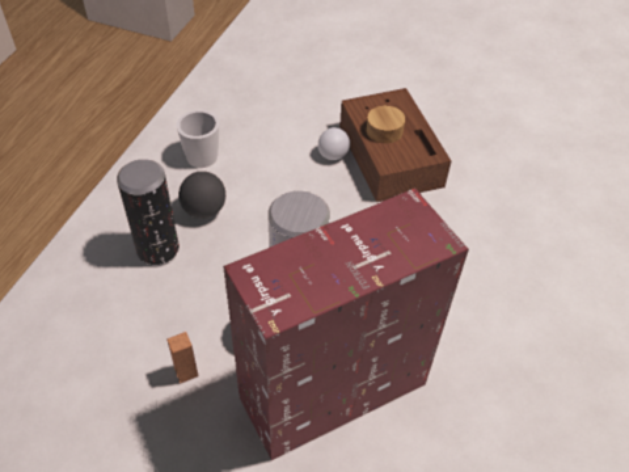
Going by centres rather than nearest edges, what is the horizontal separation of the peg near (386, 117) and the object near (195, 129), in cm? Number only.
24.5
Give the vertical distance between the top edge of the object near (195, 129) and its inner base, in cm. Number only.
5.7
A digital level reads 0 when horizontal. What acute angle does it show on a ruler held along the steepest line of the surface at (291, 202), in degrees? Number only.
0
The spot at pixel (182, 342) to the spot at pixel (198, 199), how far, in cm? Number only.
21.1
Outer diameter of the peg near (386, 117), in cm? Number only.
4.8
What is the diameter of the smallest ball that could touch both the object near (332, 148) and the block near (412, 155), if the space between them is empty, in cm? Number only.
0.6
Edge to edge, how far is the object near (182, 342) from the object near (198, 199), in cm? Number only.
19.1
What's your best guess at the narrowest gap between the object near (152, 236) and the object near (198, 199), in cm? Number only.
2.7
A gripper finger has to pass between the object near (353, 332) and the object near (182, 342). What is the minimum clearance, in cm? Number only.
5.1
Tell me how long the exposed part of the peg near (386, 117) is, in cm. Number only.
2.3
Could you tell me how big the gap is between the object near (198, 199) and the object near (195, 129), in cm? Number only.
4.4
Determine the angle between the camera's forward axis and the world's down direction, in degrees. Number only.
39
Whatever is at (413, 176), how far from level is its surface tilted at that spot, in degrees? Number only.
89
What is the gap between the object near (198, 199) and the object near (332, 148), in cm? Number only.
14.5
